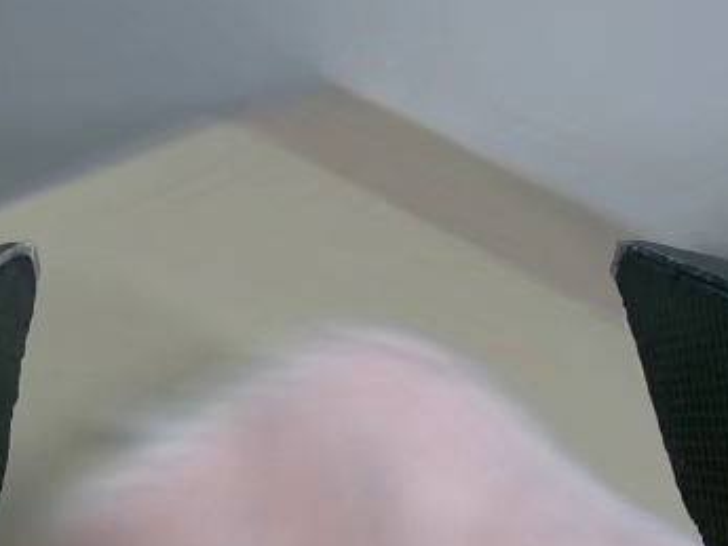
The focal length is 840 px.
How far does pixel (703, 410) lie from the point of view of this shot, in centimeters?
8.9 cm
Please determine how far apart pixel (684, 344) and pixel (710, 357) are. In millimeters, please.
5 mm
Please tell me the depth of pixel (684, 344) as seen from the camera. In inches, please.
3.7 in
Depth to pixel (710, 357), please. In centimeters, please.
8.8 cm
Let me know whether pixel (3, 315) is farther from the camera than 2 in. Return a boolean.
true
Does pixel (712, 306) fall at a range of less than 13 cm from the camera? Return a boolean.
true
